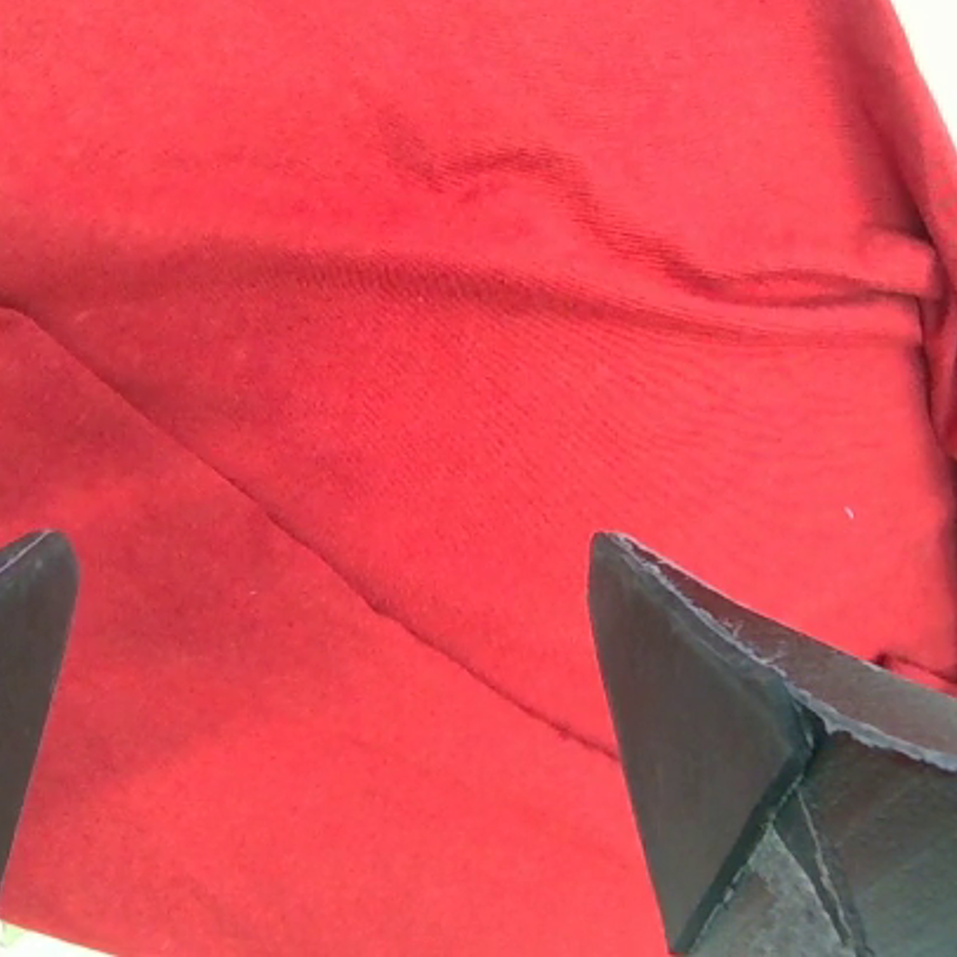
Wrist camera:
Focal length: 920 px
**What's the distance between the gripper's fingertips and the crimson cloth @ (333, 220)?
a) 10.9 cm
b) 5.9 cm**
a

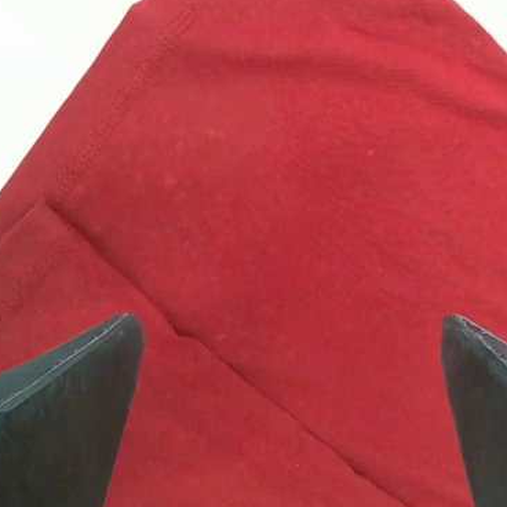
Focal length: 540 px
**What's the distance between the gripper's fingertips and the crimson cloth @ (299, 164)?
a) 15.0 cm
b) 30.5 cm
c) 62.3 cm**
a

